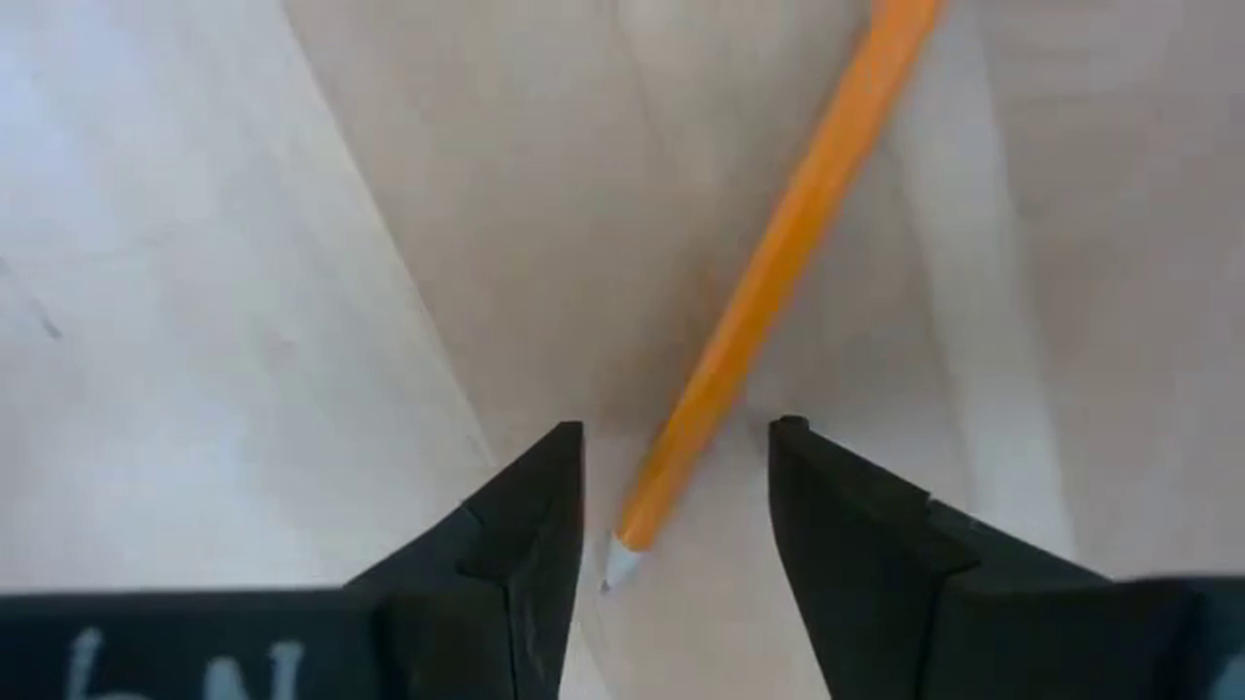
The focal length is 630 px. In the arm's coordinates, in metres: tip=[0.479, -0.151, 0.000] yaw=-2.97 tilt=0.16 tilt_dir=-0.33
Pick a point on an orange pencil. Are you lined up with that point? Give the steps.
Orange pencil: pixel (781, 292)
Going straight down, the gripper lands at: (688, 443)
Gap right in the picture ≈ 0.015 m
Gap up in the picture ≈ 0.028 m
Picture right, in the arm's axes = (cos(yaw), sin(yaw)) = (cos(-2.97), sin(-2.97)) = (-0.985, -0.171)
Picture up, in the arm's axes = (-sin(yaw), cos(yaw)) = (0.171, -0.985)
Move = gap right × picture right + gap up × picture up = 0.015 × (-0.985, -0.171) + 0.028 × (0.171, -0.985) = (-0.010, -0.030) m
New position = tip + move = (0.479, -0.151) + (-0.010, -0.030) = (0.469, -0.181) m
Distance to move = √((-0.010)² + (-0.030)²) = 0.032 m
Lined up (within 0.02 m)? 0.032 ≥ 0.02, so no
